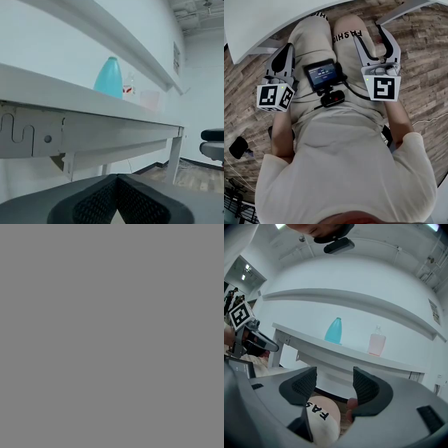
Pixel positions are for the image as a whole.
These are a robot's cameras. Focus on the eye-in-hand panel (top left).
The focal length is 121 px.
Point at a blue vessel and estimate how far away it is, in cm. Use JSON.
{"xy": [108, 78], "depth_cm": 29.5}
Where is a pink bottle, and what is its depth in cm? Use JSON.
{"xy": [149, 101], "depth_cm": 46.9}
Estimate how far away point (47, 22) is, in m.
0.575
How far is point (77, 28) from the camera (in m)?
0.728
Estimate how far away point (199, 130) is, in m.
2.133
